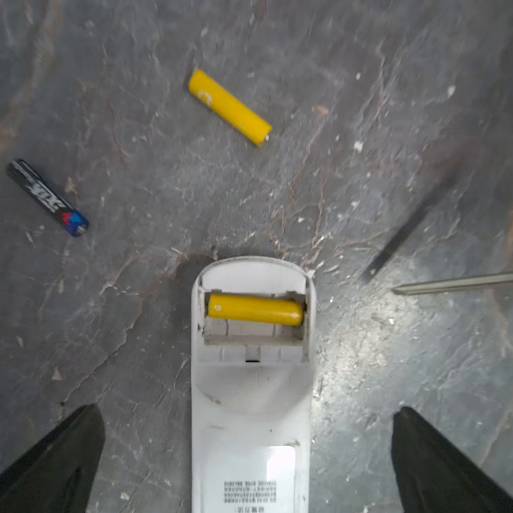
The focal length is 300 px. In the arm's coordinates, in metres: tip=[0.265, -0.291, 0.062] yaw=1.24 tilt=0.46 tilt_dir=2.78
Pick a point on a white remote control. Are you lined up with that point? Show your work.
White remote control: at (250, 414)
Spot straight below the gripper: (239, 376)
Error right in the picture: about 0.005 m
Error up in the picture: about -0.017 m
Picture right, in the arm's axes = (cos(yaw), sin(yaw)) = (cos(1.24), sin(1.24)) = (0.325, 0.946)
Picture up, in the arm's axes = (-sin(yaw), cos(yaw)) = (-0.946, 0.325)
Move = error right * picture right + error up * picture up = 0.005 * (0.325, 0.946) + (-0.017) * (-0.946, 0.325) = (0.018, -0.001) m
New position = tip + move = (0.265, -0.291) + (0.018, -0.001) = (0.283, -0.292) m
Distance to move = sqrt(0.018^2 + (-0.001)^2) = 0.018 m
Lined up (within 0.02 m)? 0.018 < 0.02, so yes
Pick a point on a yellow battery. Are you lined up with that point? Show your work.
Yellow battery: at (229, 107)
Spot straight below the gripper: (239, 376)
Error right in the picture: about -0.004 m
Error up in the picture: about 0.116 m
Picture right, in the arm's axes = (cos(yaw), sin(yaw)) = (cos(1.24), sin(1.24)) = (0.325, 0.946)
Picture up, in the arm's axes = (-sin(yaw), cos(yaw)) = (-0.946, 0.325)
Move = error right * picture right + error up * picture up = -0.004 * (0.325, 0.946) + 0.116 * (-0.946, 0.325) = (-0.111, 0.034) m
New position = tip + move = (0.265, -0.291) + (-0.111, 0.034) = (0.154, -0.257) m
Distance to move = sqrt((-0.111)^2 + 0.034^2) = 0.116 m
Lined up (within 0.02 m)? 0.116 >= 0.02, so no
